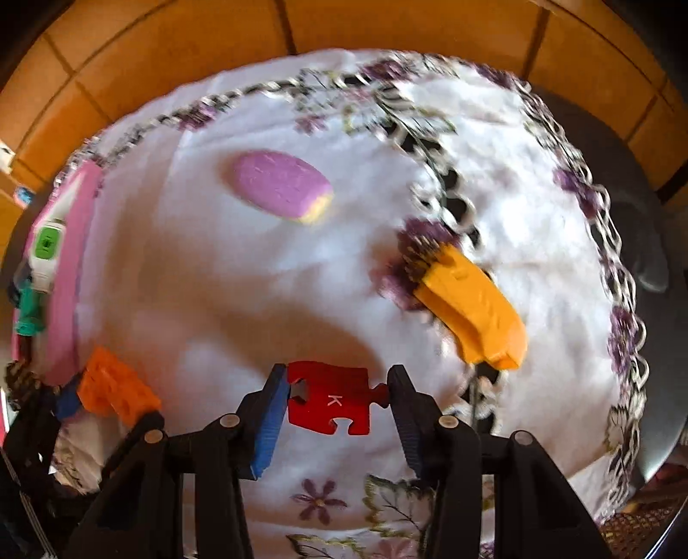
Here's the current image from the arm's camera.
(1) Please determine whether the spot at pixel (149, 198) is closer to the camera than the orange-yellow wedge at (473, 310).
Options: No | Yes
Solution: No
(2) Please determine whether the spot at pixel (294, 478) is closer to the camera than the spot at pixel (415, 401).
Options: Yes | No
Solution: No
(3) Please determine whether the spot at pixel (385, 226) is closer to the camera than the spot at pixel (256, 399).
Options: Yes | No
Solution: No
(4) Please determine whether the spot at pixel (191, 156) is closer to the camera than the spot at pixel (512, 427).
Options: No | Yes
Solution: No
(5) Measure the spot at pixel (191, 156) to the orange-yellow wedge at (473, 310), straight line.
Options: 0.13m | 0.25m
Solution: 0.25m
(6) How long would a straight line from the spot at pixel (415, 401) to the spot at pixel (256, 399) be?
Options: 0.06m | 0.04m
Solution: 0.06m
